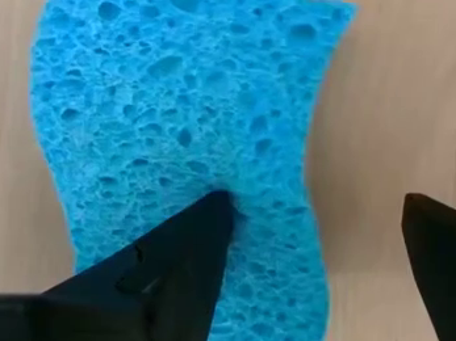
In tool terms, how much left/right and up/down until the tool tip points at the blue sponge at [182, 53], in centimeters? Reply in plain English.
2.7 cm left and 4.1 cm up in the gripper's frame.

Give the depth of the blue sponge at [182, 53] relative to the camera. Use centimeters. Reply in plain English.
It's about 9.1 cm away.

